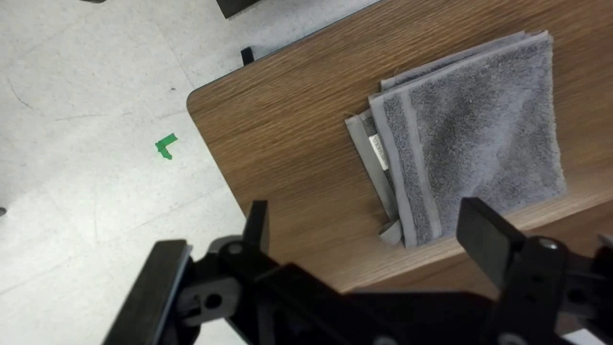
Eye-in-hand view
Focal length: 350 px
Q: Tell me how far into the scene the point at 90,215 sits, measured from the camera. In cm, please. Answer in a sentence.
A: From where the picture was taken, the point at 90,215 is about 118.7 cm away.
Q: Camera-to-point at 540,269 range, in cm? Answer in a sentence.
A: From the lens, the point at 540,269 is about 9.4 cm away.
Q: Estimate the true distance between the point at 27,182 and the point at 90,215. In cm, please. Answer in a sentence.
A: The straight-line distance between the point at 27,182 and the point at 90,215 is 22.3 cm.
Q: Give me the depth of the point at 84,193. In cm, please. Answer in a sentence.
A: From the viewpoint of this photo, the point at 84,193 is 116.3 cm away.
Q: Which is nearest the camera out of the point at 88,316 and the point at 244,127? Answer in a sentence.
A: Of the point at 244,127 and the point at 88,316, the one nearer the lens is the point at 244,127.
